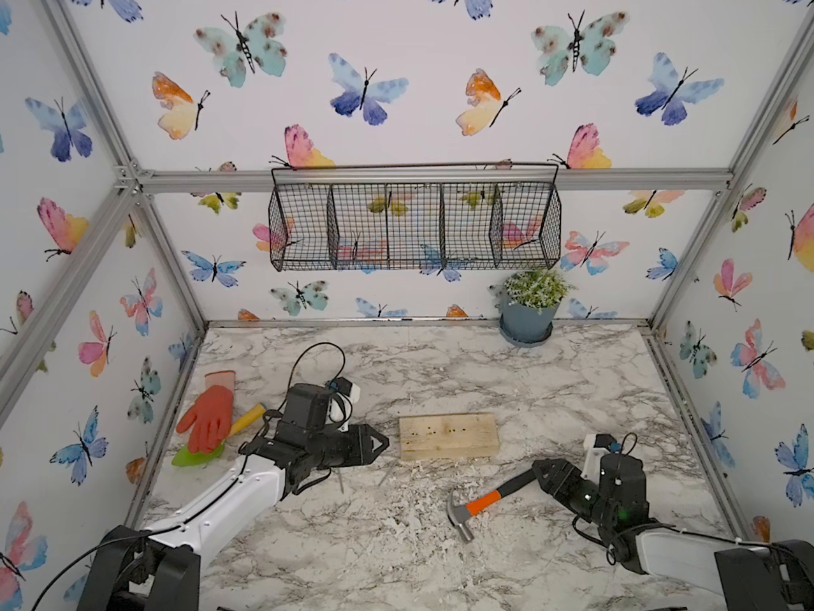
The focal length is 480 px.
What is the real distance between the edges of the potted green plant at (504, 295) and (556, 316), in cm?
12.7
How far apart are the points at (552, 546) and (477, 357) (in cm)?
46.7
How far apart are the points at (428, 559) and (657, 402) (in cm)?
63.2
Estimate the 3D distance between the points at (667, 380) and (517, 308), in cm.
40.6
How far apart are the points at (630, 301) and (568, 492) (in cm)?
63.5
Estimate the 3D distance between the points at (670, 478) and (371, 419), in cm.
62.1
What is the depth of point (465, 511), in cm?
90.6
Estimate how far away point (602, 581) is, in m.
0.840
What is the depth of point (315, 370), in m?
1.138
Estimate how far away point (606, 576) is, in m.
0.844
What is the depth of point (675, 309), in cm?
120.2
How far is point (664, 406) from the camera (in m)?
1.076
